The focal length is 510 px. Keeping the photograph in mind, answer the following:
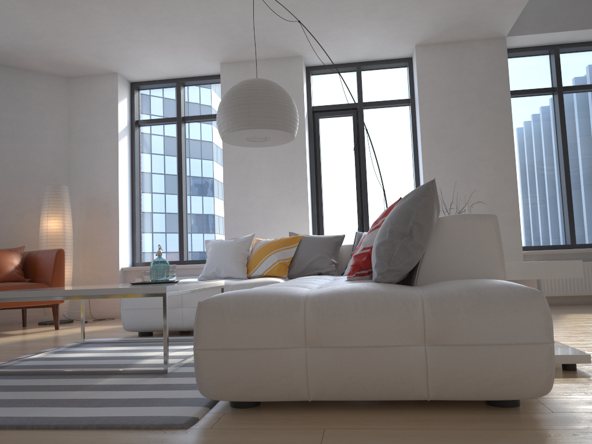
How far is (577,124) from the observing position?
601cm

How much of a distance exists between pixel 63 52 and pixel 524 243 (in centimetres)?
568

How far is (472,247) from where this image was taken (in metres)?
2.25

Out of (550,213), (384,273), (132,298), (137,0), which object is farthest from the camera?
(550,213)

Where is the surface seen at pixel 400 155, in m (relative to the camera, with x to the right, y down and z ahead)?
(1.28, -0.81, 6.25)

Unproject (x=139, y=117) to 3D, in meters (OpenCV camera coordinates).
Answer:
(-2.06, -1.38, 6.75)

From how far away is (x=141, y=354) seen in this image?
319cm

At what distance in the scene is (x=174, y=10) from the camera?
488 cm

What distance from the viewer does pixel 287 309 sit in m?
1.83

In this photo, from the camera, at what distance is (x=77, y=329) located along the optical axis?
4.95 meters

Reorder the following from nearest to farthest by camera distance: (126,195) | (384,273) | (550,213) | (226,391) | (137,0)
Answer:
1. (226,391)
2. (384,273)
3. (137,0)
4. (550,213)
5. (126,195)

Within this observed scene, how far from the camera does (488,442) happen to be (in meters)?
1.45

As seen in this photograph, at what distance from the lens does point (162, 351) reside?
10.7ft

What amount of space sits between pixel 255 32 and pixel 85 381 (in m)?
4.07

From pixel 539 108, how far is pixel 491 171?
46.1 inches

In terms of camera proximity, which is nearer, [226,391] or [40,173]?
[226,391]

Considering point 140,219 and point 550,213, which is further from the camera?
point 140,219

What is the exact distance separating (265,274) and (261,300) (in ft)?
8.91

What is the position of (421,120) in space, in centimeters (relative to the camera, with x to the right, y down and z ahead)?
(141, -115, 579)

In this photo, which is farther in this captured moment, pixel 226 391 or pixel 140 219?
pixel 140 219

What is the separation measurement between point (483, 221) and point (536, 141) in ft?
14.4

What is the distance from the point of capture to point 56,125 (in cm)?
628

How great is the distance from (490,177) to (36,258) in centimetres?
489
